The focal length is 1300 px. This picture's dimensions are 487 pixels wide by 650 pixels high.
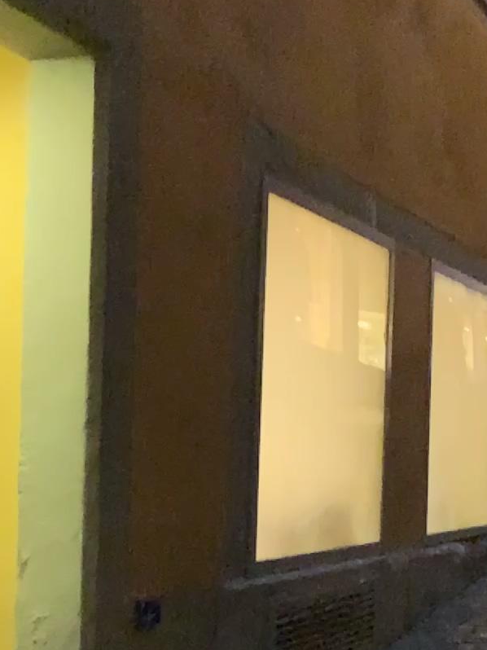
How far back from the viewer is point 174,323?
11.5ft

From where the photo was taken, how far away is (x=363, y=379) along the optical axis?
489 cm

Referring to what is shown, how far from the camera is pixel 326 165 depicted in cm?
451

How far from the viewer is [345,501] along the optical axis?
4731 millimetres

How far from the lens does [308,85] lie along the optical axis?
14.3 feet

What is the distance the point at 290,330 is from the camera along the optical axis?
13.9ft

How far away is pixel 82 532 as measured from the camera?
10.4 ft

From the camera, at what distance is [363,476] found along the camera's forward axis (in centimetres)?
492

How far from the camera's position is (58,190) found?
330 cm
